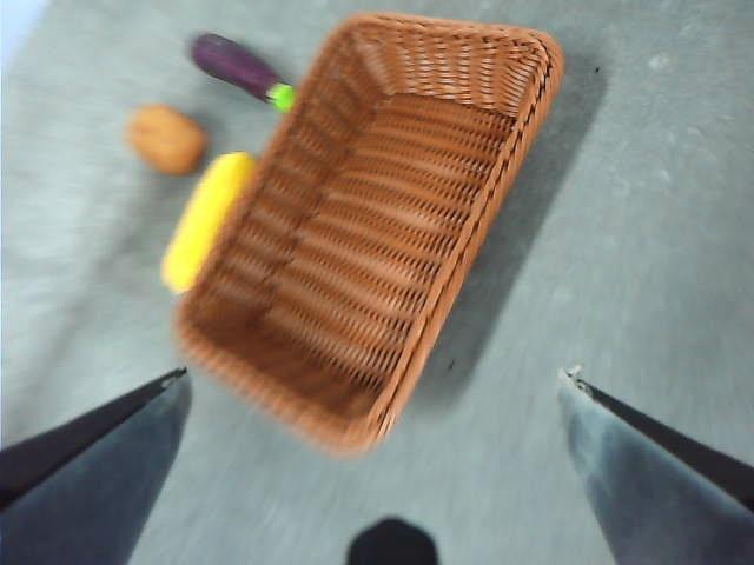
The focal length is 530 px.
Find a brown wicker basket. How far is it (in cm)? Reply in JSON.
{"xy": [377, 212], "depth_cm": 41.5}
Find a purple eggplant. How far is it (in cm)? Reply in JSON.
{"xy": [237, 66], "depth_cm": 49.0}
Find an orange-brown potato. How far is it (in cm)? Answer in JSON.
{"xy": [169, 138], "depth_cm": 47.9}
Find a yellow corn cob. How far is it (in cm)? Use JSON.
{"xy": [209, 217], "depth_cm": 43.8}
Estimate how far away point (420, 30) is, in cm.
38.3
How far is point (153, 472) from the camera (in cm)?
10.5
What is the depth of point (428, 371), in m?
0.37
